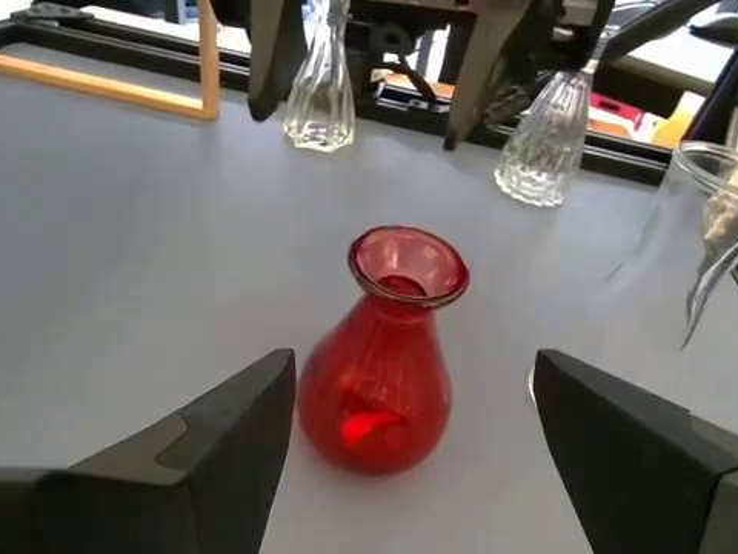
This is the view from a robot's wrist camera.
Camera-to-vase at x=378, y=370 range? Tell me briefly.
Estimated at 17.6 cm.
Give me the range from the camera to the spot at pixel x=129, y=165. Tell me briefly.
About 38.0 cm.
Who's closer to the camera, the spot at pixel x=79, y=43 or the spot at pixel x=232, y=303? Tell me briefly.
The spot at pixel x=232, y=303 is in front.
Given the spot at pixel x=491, y=503 and the spot at pixel x=480, y=226, return the one farther from the camera. Tell me briefly.
I think the spot at pixel x=480, y=226.
Depth reading at the spot at pixel x=126, y=39? Tell me briefly.
Roughly 56.5 cm from the viewpoint.
